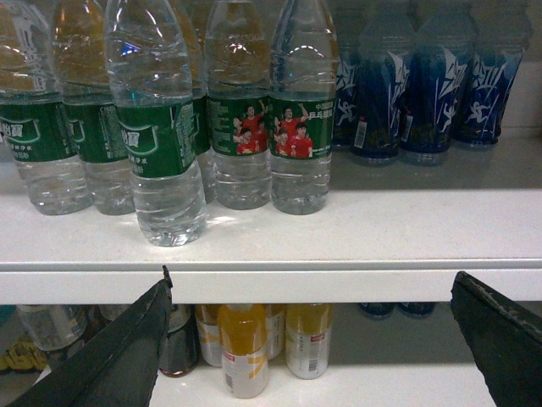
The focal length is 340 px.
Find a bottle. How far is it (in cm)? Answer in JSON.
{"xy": [147, 65], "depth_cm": 23.6}
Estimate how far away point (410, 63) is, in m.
0.424
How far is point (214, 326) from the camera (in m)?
0.475
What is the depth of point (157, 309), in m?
0.089
